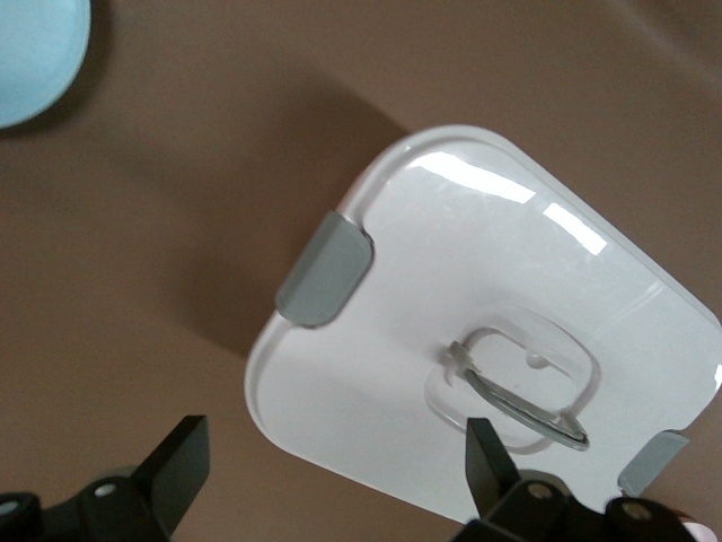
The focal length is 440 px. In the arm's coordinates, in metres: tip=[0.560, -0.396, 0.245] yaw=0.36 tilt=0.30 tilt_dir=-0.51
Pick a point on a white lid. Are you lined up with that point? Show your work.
White lid: at (496, 328)
Going straight down, the gripper lands at: (313, 331)
Error right in the image ≈ 0.116 m
Error up in the image ≈ -0.010 m
Image right, in the arm's axes = (cos(yaw), sin(yaw)) = (cos(0.36), sin(0.36)) = (0.936, 0.352)
Image up, in the arm's axes = (-sin(yaw), cos(yaw)) = (-0.352, 0.936)
Move = error right * image right + error up * image up = 0.116 * (0.936, 0.352) + (-0.010) * (-0.352, 0.936) = (0.112, 0.031) m
New position = tip + move = (0.560, -0.396) + (0.112, 0.031) = (0.672, -0.365) m
Length of the move = sqrt(0.112^2 + 0.031^2) = 0.116 m
Lined up (within 0.02 m)? 0.116 >= 0.02, so no
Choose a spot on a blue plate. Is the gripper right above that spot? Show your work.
Blue plate: at (33, 52)
Going straight down, the gripper lands at: (313, 331)
Error right in the image ≈ -0.175 m
Error up in the image ≈ 0.170 m
Image right, in the arm's axes = (cos(yaw), sin(yaw)) = (cos(0.36), sin(0.36)) = (0.936, 0.352)
Image up, in the arm's axes = (-sin(yaw), cos(yaw)) = (-0.352, 0.936)
Move = error right * image right + error up * image up = -0.175 * (0.936, 0.352) + 0.170 * (-0.352, 0.936) = (-0.224, 0.098) m
New position = tip + move = (0.560, -0.396) + (-0.224, 0.098) = (0.336, -0.298) m
Length of the move = sqrt((-0.224)^2 + 0.098^2) = 0.244 m
Lined up (within 0.02 m)? 0.244 >= 0.02, so no
